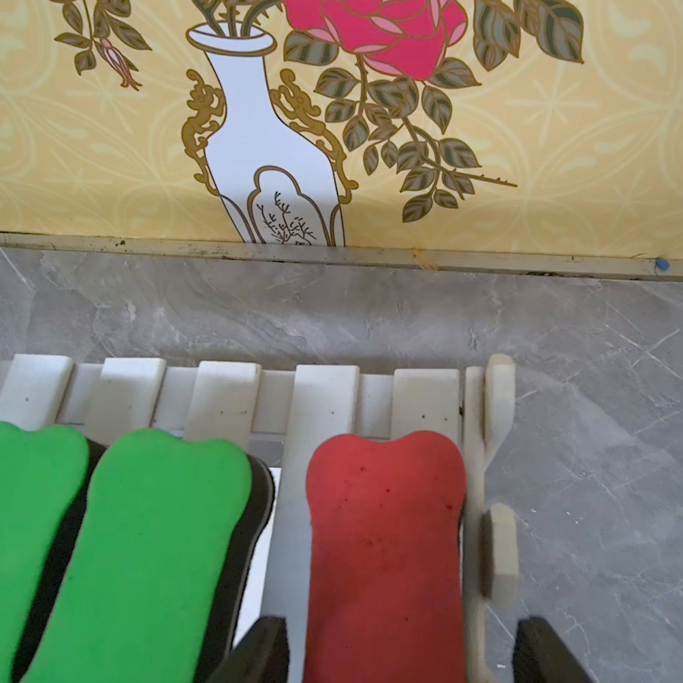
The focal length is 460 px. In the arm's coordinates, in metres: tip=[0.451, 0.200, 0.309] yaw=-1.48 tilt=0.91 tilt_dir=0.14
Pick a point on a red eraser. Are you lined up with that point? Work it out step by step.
Red eraser: at (385, 570)
Going straight down, the gripper lands at: (393, 641)
Error right in the image ≈ -0.002 m
Error up in the image ≈ 0.012 m
Image right, in the arm's axes = (cos(yaw), sin(yaw)) = (cos(-1.48), sin(-1.48)) = (0.091, -0.996)
Image up, in the arm's axes = (-sin(yaw), cos(yaw)) = (0.996, 0.091)
Move = error right × image right + error up × image up = -0.002 × (0.091, -0.996) + 0.012 × (0.996, 0.091) = (0.012, 0.003) m
Goal = tip + move = (0.451, 0.200) + (0.012, 0.003) = (0.463, 0.203) m
Length of the move = √(0.012² + 0.003²) = 0.012 m
Lined up (within 0.02 m)? 0.012 < 0.02, so yes
